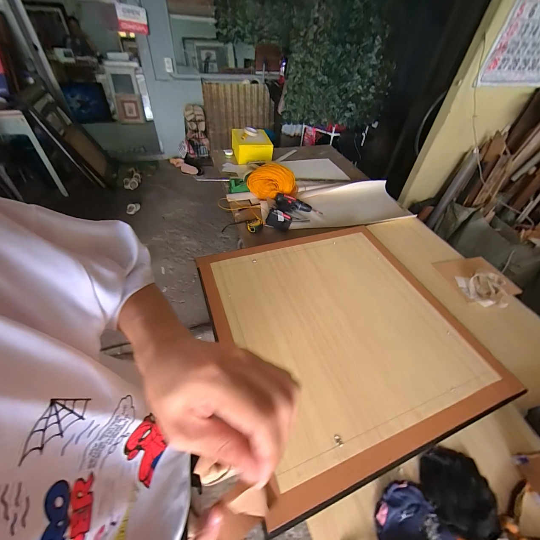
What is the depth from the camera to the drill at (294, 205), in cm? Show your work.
Edges: (277, 194), (321, 215)
True size parallel to the image plane ≈ 22.5 cm
Size in pixels = sqrt((321 - 277)^2 + (215 - 194)^2) = 49 px
Focal length ≈ 250 px
Depth = focal length * true size / size in pixels = 250 * 22.5 / 49 = 114.8 cm
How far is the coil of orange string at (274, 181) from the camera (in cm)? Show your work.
Edges: (245, 181), (295, 181)
True size parallel to the image plane ≈ 25.2 cm
Size in pixels = 295 - 245 = 50 px
Depth = focal length * true size / size in pixels = 250 * 25.2 / 50 = 126.0 cm
